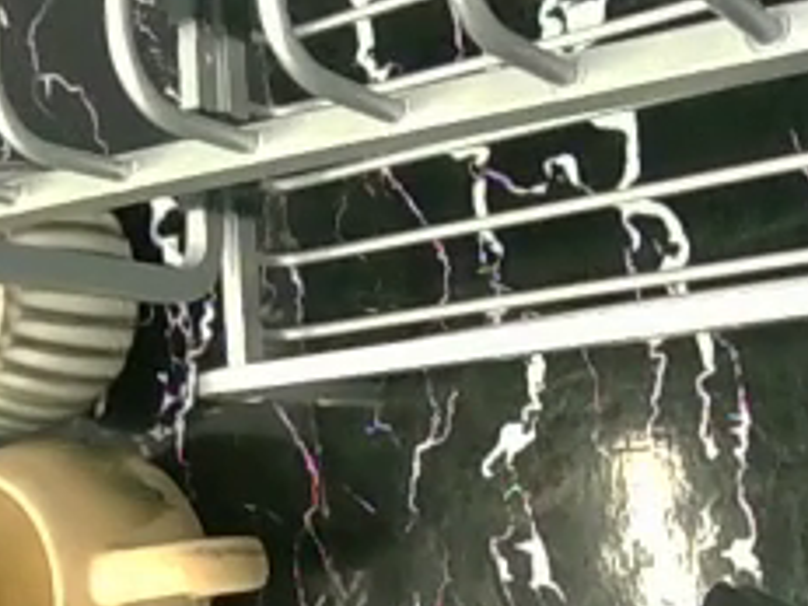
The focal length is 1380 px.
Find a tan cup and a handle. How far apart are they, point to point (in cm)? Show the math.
Tan cup: pixel (61, 562), depth ≈ 43.1 cm
Handle: pixel (201, 569), depth ≈ 42.3 cm
Difference in the image plane ≈ 4.5 cm
Depth difference = 43.1 - 42.3 = 0.8 cm
Distance = sqrt(difference in the image plane^2 + depth difference^2) = sqrt(4.5^2 + 0.8^2) = 4.6 cm
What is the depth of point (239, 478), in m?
0.501
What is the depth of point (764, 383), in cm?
38.8
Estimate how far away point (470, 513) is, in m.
0.445
